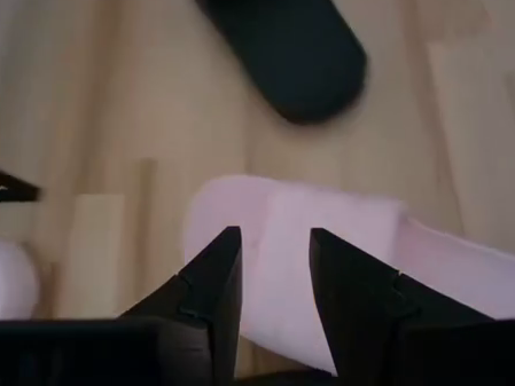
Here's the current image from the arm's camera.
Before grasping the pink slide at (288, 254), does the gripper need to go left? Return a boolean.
False
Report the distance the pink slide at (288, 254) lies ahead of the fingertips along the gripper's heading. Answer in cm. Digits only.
8
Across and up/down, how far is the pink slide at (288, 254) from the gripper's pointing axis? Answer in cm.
2 right, then 5 down
